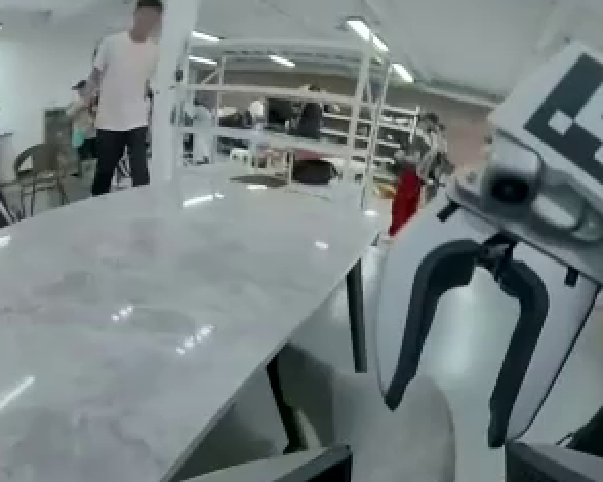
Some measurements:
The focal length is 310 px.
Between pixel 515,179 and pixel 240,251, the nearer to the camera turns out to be pixel 515,179.
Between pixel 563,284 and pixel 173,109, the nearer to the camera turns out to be pixel 563,284.
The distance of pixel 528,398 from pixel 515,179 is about 10 cm.
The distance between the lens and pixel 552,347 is 10 cm.
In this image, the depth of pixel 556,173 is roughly 10 cm.
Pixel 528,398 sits 10 cm from the camera.
